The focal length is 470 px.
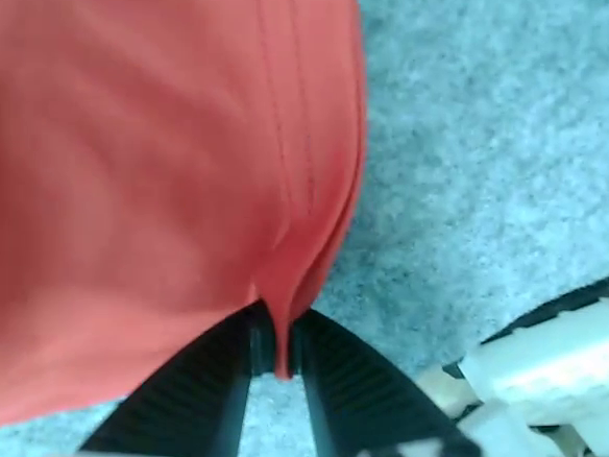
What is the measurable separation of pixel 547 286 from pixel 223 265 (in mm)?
100

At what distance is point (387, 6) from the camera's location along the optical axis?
0.096 meters

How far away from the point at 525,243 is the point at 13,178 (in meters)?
0.129

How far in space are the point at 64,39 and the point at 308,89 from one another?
4.5 centimetres

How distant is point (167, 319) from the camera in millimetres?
116

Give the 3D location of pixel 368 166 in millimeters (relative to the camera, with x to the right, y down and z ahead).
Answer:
(15, -15, 113)

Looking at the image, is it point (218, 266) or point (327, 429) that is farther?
point (218, 266)

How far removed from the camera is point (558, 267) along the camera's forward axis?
14.2cm

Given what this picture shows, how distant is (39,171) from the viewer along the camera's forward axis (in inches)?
3.70

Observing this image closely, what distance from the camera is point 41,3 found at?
81 millimetres

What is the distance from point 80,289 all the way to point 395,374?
2.87 inches

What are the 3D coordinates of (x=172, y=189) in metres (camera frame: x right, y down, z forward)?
(-0.028, -0.008, 0.102)

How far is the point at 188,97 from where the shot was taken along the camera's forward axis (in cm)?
9.4

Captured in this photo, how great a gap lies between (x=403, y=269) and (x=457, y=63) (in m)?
0.055

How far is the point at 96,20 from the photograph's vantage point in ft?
0.277

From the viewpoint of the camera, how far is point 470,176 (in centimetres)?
12.0

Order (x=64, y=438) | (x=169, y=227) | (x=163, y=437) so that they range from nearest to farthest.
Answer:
(x=163, y=437) < (x=169, y=227) < (x=64, y=438)

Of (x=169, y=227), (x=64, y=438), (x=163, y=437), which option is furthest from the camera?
(x=64, y=438)

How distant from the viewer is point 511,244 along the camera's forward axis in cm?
13.5

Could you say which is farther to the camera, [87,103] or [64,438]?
[64,438]

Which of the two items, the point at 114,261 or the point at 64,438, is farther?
the point at 64,438

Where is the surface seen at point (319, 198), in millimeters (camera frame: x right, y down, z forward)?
(3, -7, 107)

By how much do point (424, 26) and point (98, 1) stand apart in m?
0.063
